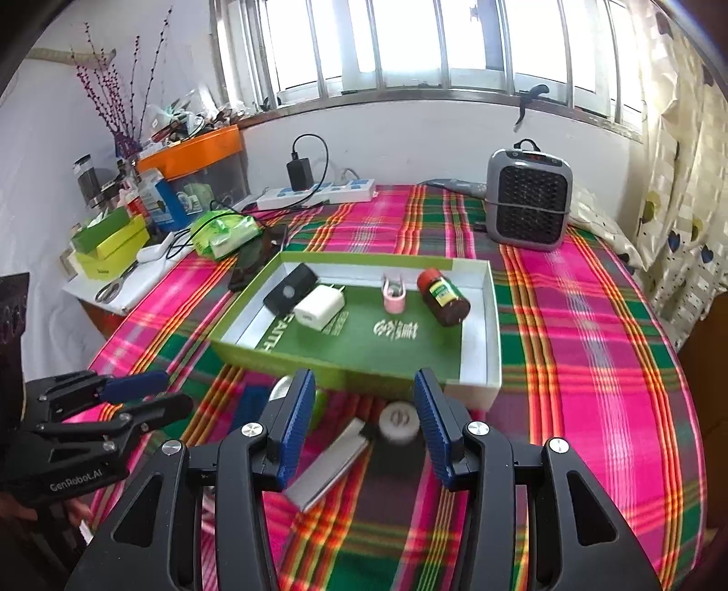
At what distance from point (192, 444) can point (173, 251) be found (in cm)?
46.5

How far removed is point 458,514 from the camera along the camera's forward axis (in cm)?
12.6

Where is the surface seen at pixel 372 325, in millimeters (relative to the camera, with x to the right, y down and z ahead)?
(10, 19, 256)

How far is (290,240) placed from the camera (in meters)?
0.409

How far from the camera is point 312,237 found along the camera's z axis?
0.407 meters

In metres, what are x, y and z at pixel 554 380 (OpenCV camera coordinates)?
(0.156, 0.062, 0.182)

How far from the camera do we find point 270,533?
0.416 ft

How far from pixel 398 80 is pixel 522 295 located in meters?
0.527

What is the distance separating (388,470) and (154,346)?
0.980ft

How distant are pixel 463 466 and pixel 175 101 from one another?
892mm

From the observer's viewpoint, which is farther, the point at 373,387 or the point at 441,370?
the point at 441,370

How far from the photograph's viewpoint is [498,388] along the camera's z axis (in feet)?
0.511

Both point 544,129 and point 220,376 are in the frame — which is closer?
point 220,376

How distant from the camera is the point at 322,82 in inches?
18.75

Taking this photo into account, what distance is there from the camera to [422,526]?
4.92 inches

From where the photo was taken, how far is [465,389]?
164mm

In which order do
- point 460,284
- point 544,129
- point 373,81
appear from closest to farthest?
point 460,284, point 544,129, point 373,81

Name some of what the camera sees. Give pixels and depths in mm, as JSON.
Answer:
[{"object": "pink clip", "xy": [394, 296], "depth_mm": 267}, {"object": "pink-and-green plaid tablecloth", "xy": [592, 346], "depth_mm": 197}, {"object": "brown red-capped bottle", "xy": [444, 296], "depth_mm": 231}, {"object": "silvery bar", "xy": [328, 464], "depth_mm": 157}, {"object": "glossy white charger cube", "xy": [319, 309], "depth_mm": 252}, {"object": "round white cap", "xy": [398, 423], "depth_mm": 166}]
